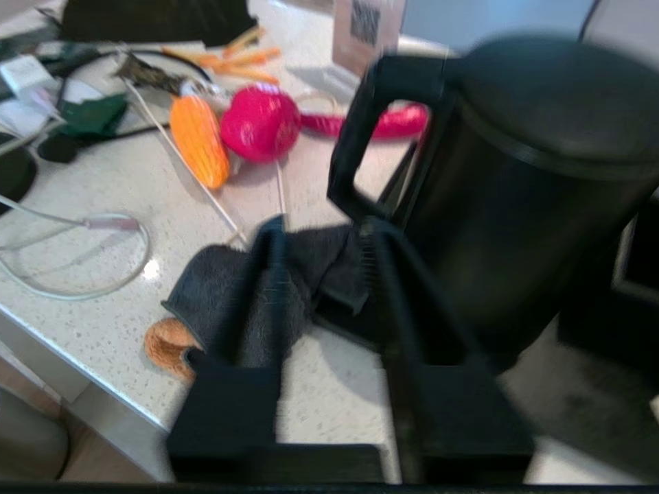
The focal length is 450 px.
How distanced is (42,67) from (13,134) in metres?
0.108

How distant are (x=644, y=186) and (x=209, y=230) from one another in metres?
0.325

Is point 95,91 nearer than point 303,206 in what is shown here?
No

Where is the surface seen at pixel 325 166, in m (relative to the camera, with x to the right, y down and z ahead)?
(-0.006, -0.086, 0.477)

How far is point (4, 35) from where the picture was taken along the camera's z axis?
0.611m

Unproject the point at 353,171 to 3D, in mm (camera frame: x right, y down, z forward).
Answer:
(16, -53, 318)

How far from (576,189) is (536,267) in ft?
0.201

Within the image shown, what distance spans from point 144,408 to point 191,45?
0.520 metres

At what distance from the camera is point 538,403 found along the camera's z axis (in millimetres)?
331

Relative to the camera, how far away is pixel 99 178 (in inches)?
17.64

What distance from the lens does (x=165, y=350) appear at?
32.0 centimetres

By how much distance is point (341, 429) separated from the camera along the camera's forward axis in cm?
31.1

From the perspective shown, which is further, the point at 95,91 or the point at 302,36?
the point at 302,36

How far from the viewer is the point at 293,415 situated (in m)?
0.314

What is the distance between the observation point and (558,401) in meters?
0.334

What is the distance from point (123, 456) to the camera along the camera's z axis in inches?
40.77

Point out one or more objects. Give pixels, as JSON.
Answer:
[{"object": "crumpled dark grey cloth", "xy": [260, 302]}]

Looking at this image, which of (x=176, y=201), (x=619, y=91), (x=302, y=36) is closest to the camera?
(x=619, y=91)
